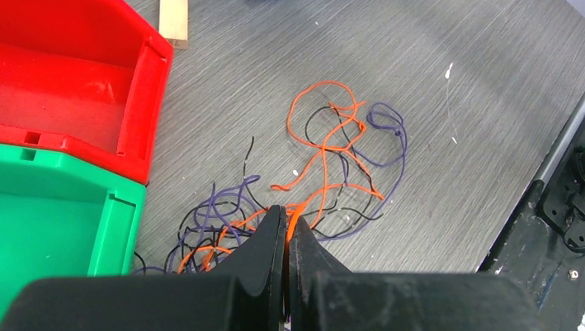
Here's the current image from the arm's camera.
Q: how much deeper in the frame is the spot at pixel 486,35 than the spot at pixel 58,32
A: 18.4 centimeters
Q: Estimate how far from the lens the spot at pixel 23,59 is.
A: 29.0 centimeters
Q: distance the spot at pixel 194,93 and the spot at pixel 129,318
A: 30.2 centimeters
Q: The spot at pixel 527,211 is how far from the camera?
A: 37.9 centimeters
